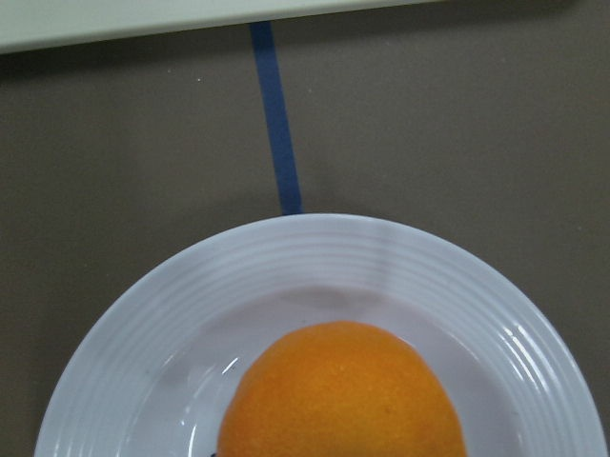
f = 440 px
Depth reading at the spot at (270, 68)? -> Around 20.8 centimeters.
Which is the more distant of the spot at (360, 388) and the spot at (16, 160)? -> The spot at (16, 160).
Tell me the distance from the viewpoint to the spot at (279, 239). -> Around 17.2 centimeters.
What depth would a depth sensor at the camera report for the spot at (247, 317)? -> Around 17.9 centimeters.
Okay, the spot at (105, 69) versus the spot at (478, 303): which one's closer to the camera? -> The spot at (478, 303).
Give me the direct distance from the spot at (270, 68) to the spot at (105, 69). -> Around 7.7 centimeters.
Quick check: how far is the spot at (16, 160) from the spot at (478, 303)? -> Around 21.3 centimeters.
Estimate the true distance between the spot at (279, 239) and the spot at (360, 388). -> Around 6.3 centimeters.
